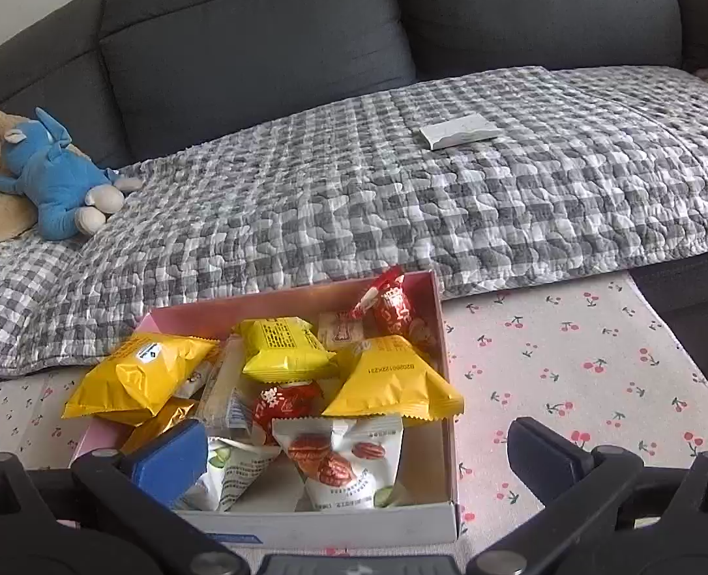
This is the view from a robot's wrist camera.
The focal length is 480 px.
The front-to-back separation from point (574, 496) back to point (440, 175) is 36.1 centimeters.
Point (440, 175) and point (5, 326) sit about 54.9 centimeters from each other.
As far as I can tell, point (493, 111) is 57.2 centimeters from the camera.
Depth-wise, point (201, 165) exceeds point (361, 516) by 48.9 centimeters.
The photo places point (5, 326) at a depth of 50.3 centimeters.
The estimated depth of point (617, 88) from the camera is 63.5 centimeters.
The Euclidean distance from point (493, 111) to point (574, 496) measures 58.2 centimeters.
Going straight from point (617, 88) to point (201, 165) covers 66.0 centimeters.
